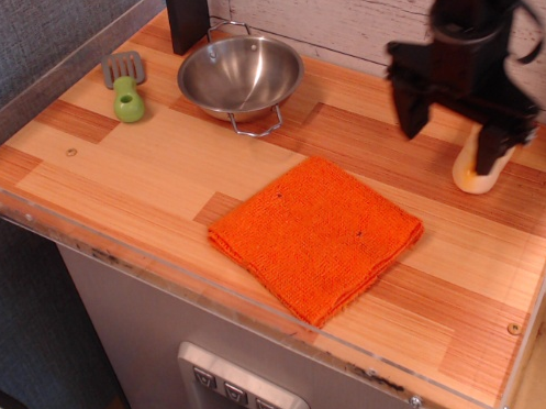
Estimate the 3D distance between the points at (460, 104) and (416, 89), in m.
0.03
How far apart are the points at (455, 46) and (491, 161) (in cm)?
8.8
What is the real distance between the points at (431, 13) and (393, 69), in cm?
6.9
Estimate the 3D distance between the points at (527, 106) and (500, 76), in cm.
2.8
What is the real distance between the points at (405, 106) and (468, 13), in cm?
9.6
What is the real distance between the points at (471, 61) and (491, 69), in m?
0.04
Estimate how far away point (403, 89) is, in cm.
42.6
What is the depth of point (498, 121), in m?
0.40
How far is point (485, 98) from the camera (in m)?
0.39
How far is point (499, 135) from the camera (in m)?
0.40
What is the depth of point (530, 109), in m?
0.38
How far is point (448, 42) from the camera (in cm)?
36.2
